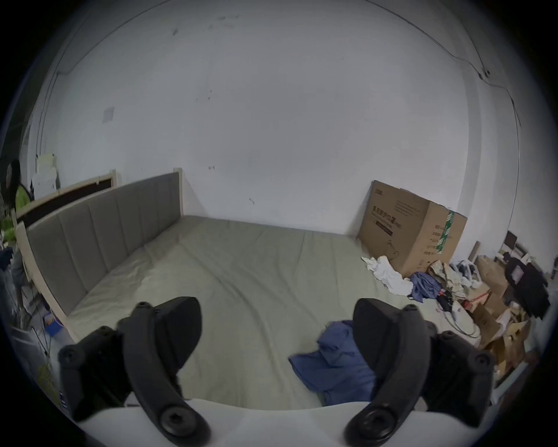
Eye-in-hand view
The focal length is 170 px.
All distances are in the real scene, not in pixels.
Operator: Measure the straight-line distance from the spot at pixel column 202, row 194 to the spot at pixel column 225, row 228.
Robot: 14.1 inches
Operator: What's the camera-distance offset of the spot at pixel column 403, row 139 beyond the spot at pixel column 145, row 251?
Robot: 12.5 inches
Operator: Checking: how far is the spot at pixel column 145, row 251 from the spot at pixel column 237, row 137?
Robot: 37.2 inches
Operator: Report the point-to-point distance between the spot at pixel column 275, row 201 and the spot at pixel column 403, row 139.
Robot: 48.2 inches
